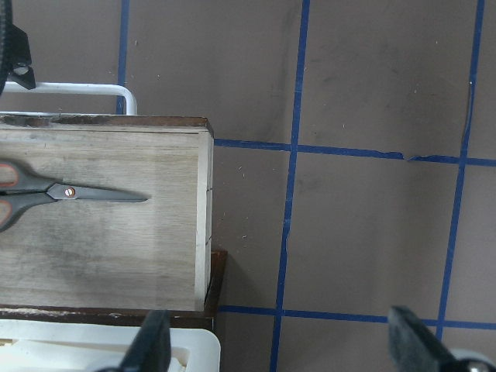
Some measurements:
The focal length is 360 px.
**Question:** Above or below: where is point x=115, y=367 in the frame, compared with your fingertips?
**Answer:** below

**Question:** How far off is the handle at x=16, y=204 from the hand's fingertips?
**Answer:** 10.7 inches

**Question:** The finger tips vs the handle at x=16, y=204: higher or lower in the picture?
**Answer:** lower

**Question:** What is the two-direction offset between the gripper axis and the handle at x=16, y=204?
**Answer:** left: 8.6 inches; up: 1.0 inches

